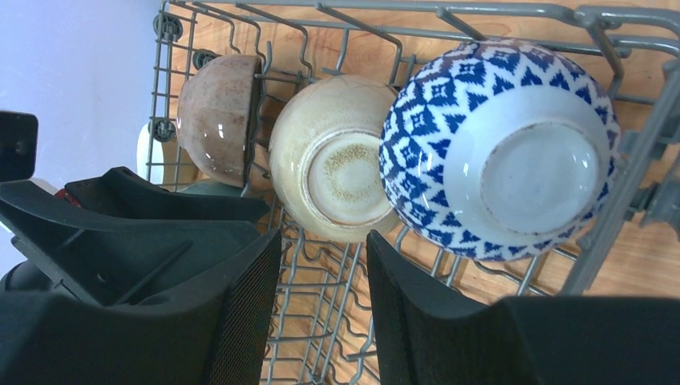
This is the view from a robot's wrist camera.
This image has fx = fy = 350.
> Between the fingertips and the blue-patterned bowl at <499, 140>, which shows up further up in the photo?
the blue-patterned bowl at <499, 140>
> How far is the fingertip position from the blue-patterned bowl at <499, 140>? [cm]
8 cm
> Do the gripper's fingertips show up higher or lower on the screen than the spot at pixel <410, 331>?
higher
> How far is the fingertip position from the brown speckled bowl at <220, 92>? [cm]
19 cm
